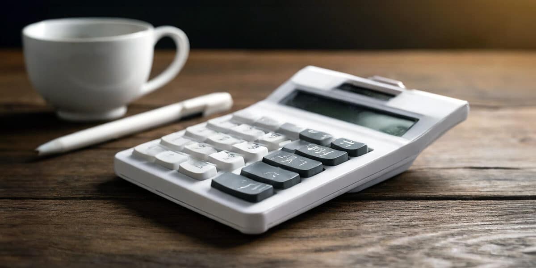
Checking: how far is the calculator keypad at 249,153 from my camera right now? 40.8 cm
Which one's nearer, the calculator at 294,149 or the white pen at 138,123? The calculator
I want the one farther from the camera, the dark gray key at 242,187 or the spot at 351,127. The spot at 351,127
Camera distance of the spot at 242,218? 36.6 cm
